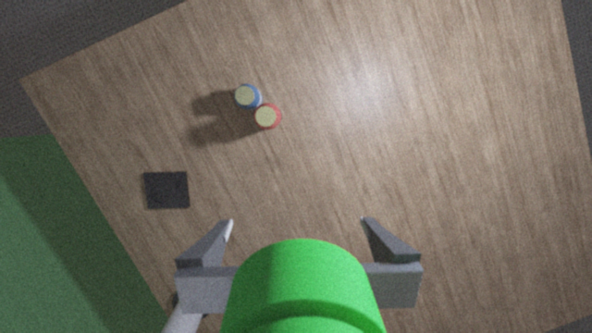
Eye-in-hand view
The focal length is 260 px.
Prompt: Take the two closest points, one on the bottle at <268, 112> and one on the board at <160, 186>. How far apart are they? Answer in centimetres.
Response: 18.7 centimetres

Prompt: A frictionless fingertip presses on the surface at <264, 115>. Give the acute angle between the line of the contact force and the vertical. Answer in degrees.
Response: 0°

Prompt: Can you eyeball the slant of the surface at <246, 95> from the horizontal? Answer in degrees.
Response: 1°

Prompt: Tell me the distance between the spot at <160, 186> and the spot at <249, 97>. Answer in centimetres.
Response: 28.2 centimetres

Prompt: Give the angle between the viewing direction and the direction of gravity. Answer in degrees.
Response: 11°

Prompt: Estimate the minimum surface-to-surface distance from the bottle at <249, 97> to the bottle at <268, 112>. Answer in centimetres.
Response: 0.6 centimetres

